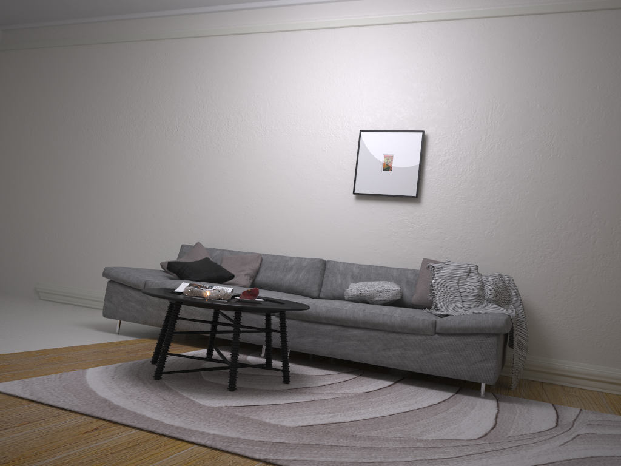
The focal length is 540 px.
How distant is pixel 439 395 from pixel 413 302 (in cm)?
94

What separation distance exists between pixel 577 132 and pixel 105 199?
4.65 meters

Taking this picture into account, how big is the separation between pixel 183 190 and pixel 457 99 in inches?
110

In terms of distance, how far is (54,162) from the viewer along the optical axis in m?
6.10

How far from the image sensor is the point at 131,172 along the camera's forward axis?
5.69 m

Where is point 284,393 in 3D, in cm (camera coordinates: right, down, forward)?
(-24, 81, 273)

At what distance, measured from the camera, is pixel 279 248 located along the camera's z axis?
4.98m

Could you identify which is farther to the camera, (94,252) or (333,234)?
(94,252)

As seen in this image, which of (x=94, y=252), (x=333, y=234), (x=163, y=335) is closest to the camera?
(x=163, y=335)

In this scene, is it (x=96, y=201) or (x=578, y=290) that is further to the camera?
(x=96, y=201)

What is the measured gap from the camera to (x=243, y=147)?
5.23 m

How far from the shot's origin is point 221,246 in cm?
520

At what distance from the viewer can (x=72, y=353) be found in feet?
10.5

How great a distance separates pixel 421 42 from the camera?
4695 mm

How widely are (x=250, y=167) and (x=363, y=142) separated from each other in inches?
46.0

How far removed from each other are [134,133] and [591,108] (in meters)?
4.40

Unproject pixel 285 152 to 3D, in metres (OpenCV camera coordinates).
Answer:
(-0.44, -0.76, 5.06)

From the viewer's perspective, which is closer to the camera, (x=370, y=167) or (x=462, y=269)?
(x=462, y=269)

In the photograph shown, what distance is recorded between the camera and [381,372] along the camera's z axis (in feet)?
12.1

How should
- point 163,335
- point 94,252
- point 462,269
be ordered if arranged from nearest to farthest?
point 163,335 < point 462,269 < point 94,252

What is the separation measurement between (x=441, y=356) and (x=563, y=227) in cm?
164

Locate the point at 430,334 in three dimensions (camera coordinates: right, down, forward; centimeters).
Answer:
(60, 61, 326)

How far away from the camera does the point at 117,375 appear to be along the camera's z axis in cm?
272
